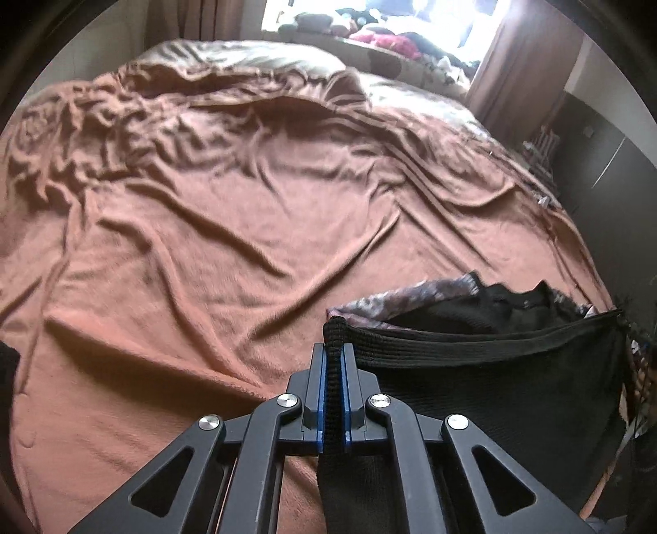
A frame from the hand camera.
Any idea how far pixel (202, 312) is from pixel (285, 199)?
1: 0.16m
2: 0.11m
1
In this image, which is closer: pixel (286, 369) or pixel (285, 199)?
1: pixel (286, 369)
2: pixel (285, 199)
1
i need the depth for pixel (202, 312)
1: 0.25m
2: 0.36m
3: 0.17m
3
Is pixel (151, 120) or is pixel (517, 195) the farther one from the camera?
1: pixel (151, 120)
2: pixel (517, 195)
2
If I'm looking through this camera, how far away is pixel (122, 363)?
1: 0.20m
2: 0.08m
3: 0.12m
4: 0.05m
3
Let me know the depth of pixel (480, 256).
1: 0.64m
2: 0.30m
2
Let me check the distance from pixel (517, 195) to pixel (480, 256).
1: 0.59m
2: 0.33m
2
